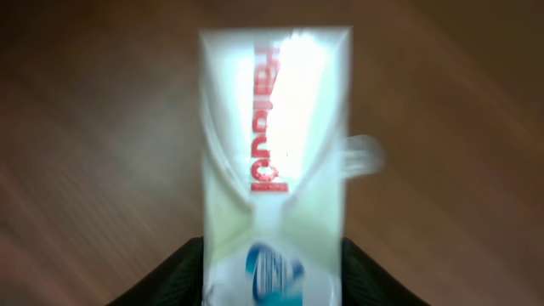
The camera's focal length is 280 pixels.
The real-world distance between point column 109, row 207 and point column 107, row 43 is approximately 187 mm.
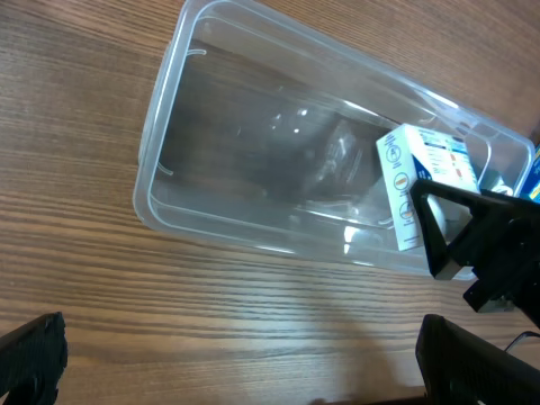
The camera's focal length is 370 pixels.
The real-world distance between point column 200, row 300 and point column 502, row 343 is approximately 508 mm.
